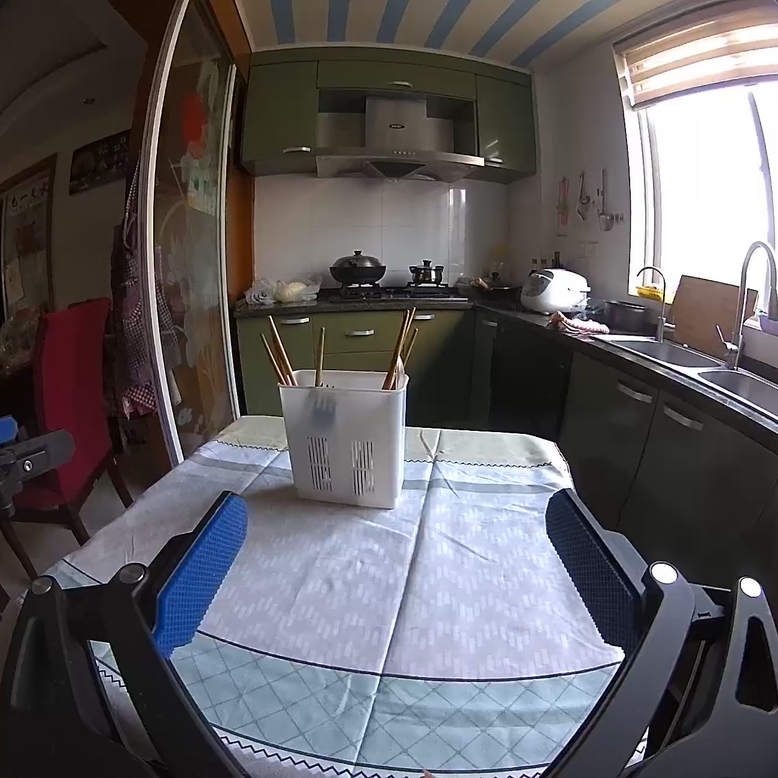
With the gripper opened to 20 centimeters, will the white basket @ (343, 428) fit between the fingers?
yep

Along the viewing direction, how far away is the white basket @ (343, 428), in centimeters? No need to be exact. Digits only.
40

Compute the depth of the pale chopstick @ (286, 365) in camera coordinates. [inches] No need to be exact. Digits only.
16

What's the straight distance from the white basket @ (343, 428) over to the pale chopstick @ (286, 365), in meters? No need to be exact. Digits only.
0.10

